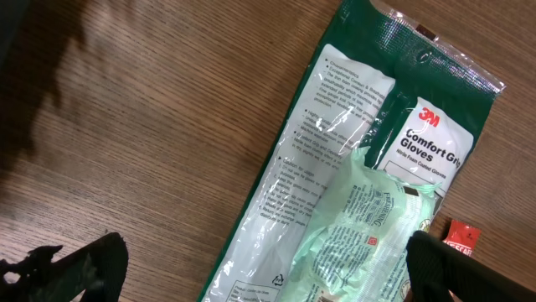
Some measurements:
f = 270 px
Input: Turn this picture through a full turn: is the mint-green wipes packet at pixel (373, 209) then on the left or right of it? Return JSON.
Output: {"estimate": "right"}
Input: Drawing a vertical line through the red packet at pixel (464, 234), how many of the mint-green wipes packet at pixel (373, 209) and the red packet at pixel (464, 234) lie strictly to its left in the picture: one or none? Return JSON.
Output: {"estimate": "one"}
